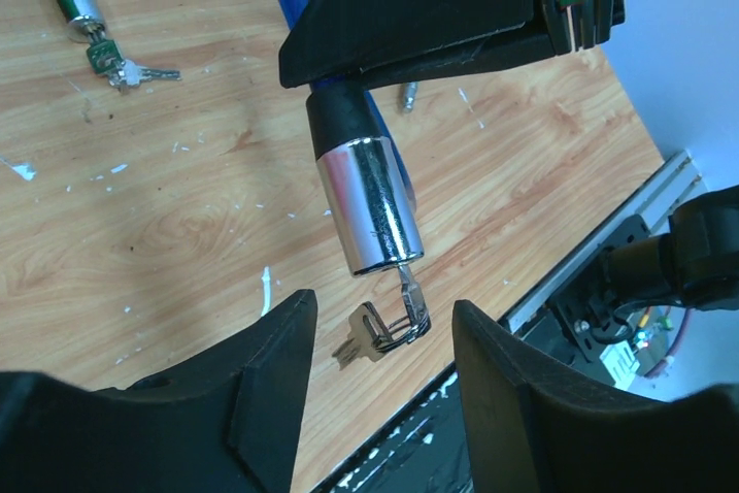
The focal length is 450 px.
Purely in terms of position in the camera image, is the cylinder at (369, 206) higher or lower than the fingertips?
higher

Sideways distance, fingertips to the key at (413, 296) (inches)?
0.4 right

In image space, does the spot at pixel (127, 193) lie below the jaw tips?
no

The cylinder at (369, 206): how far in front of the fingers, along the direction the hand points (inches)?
0.4

